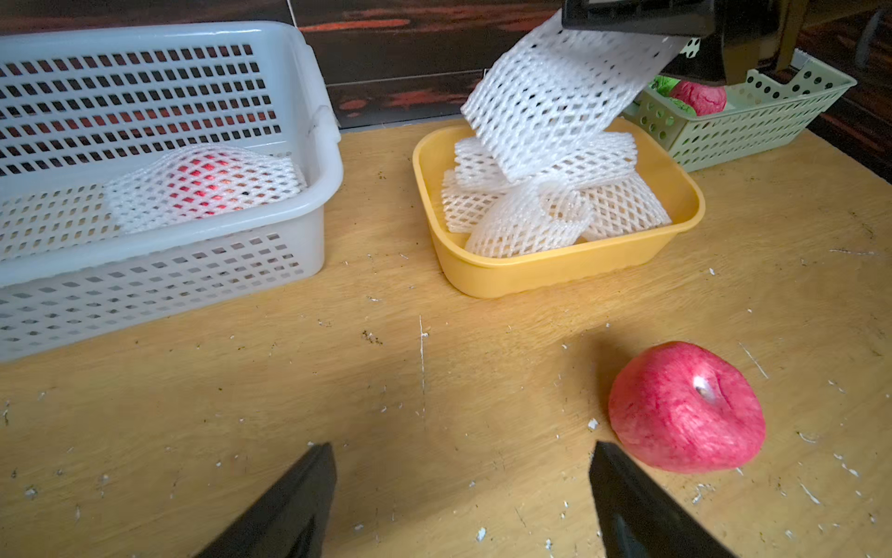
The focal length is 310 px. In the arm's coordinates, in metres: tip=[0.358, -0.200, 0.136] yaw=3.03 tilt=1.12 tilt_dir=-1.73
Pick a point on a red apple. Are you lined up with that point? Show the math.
Red apple: at (685, 409)
Spot straight below the gripper: (439, 498)
Offset right in the picture: about 0.131 m
Offset up in the picture: about 0.034 m
Picture right, in the arm's axes = (cos(yaw), sin(yaw)) = (cos(3.03), sin(3.03)) = (-0.994, 0.111)
Picture up, in the arm's axes = (-sin(yaw), cos(yaw)) = (-0.111, -0.994)
Move = offset right * picture right + offset up * picture up = 0.131 * (-0.994, 0.111) + 0.034 * (-0.111, -0.994) = (-0.134, -0.019) m
Goal = tip + move = (0.358, -0.200) + (-0.134, -0.019) = (0.224, -0.219) m
Length of the move = sqrt((-0.134)^2 + (-0.019)^2) = 0.135 m
Lined up (within 0.02 m)? 0.135 >= 0.02, so no
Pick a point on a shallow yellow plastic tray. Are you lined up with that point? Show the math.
Shallow yellow plastic tray: at (484, 277)
Spot straight below the gripper: (439, 498)
Offset right in the picture: about 0.029 m
Offset up in the picture: about 0.129 m
Picture right, in the arm's axes = (cos(yaw), sin(yaw)) = (cos(3.03), sin(3.03)) = (-0.994, 0.111)
Picture up, in the arm's axes = (-sin(yaw), cos(yaw)) = (-0.111, -0.994)
Move = offset right * picture right + offset up * picture up = 0.029 * (-0.994, 0.111) + 0.129 * (-0.111, -0.994) = (-0.043, -0.125) m
Goal = tip + move = (0.358, -0.200) + (-0.043, -0.125) = (0.315, -0.325) m
Length of the move = sqrt((-0.043)^2 + (-0.125)^2) = 0.132 m
Lined up (within 0.02 m)? 0.132 >= 0.02, so no
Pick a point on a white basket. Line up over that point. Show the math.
White basket: at (109, 97)
Spot straight below the gripper: (439, 498)
Offset right in the picture: about -0.311 m
Offset up in the picture: about 0.280 m
Picture right, in the arm's axes = (cos(yaw), sin(yaw)) = (cos(3.03), sin(3.03)) = (-0.994, 0.111)
Picture up, in the arm's axes = (-sin(yaw), cos(yaw)) = (-0.111, -0.994)
Move = offset right * picture right + offset up * picture up = -0.311 * (-0.994, 0.111) + 0.280 * (-0.111, -0.994) = (0.278, -0.313) m
Goal = tip + move = (0.358, -0.200) + (0.278, -0.313) = (0.636, -0.513) m
Length of the move = sqrt(0.278^2 + (-0.313)^2) = 0.419 m
Lined up already (within 0.02 m)? 0.419 >= 0.02, so no
